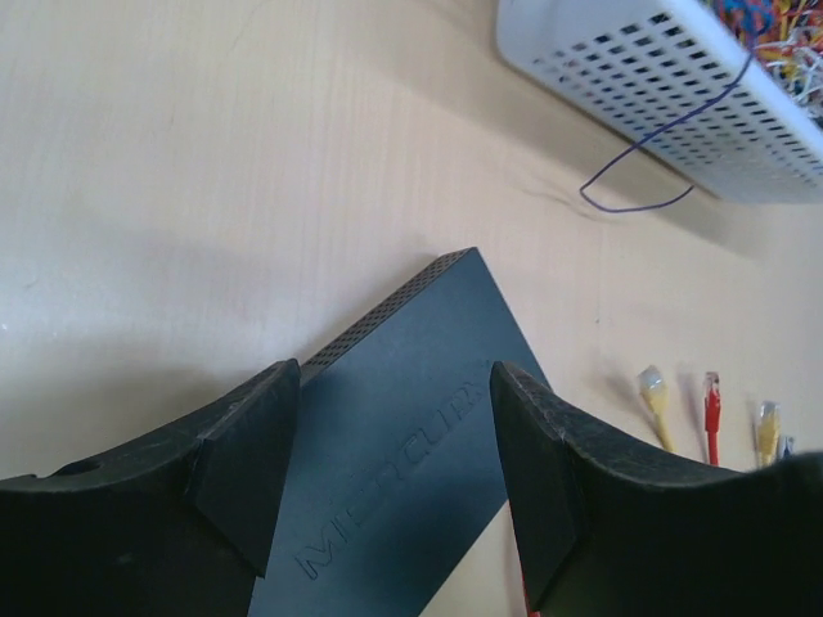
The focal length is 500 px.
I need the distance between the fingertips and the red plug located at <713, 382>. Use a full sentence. The separation between the fingertips and the red plug located at <713, 382> measures 12.5 inches.
